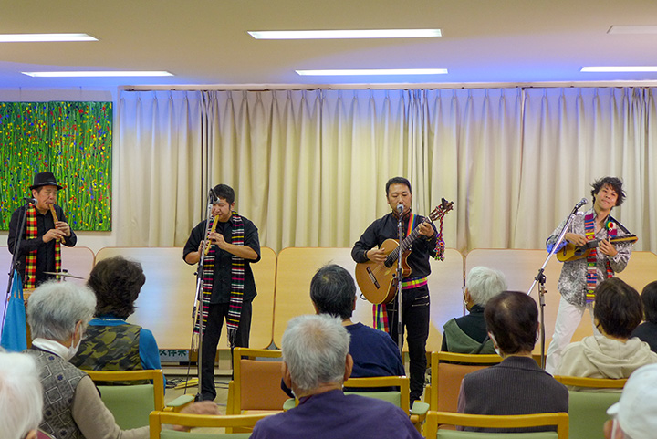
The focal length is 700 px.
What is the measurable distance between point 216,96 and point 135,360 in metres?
5.19

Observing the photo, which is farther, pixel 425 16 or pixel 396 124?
pixel 396 124

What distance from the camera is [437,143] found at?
7520mm

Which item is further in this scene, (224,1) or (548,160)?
(548,160)

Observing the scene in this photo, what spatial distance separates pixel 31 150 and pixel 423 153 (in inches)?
172

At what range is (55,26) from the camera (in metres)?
5.34

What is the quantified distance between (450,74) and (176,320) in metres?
3.69

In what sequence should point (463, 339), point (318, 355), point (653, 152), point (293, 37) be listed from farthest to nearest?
point (653, 152) → point (293, 37) → point (463, 339) → point (318, 355)

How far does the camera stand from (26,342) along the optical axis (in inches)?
225

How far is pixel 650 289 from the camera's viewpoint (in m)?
3.39

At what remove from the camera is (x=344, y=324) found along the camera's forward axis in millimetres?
3248

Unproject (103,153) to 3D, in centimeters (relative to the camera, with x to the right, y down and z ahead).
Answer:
(-253, -74, 793)

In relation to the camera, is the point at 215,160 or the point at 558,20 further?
the point at 215,160

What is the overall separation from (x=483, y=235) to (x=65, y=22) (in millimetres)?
4527

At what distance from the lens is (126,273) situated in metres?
3.18

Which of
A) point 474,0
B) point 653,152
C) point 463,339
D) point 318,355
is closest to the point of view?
point 318,355

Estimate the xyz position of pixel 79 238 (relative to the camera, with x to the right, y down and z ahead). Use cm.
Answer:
(-284, 22, 805)

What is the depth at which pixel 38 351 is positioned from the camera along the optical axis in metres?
2.41

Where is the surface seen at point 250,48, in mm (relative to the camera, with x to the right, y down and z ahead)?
(-668, -1461, 6035)

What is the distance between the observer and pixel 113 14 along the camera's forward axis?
4.98 meters

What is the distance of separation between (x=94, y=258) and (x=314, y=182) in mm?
2454

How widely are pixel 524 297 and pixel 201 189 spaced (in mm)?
5520

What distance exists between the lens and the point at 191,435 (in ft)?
7.19
